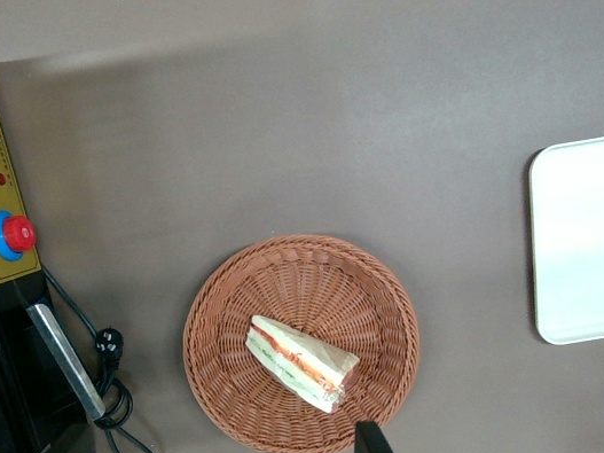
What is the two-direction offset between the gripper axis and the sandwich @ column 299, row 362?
3.3 cm to the right / 10.0 cm down
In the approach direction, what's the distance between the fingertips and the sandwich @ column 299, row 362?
33.6 cm
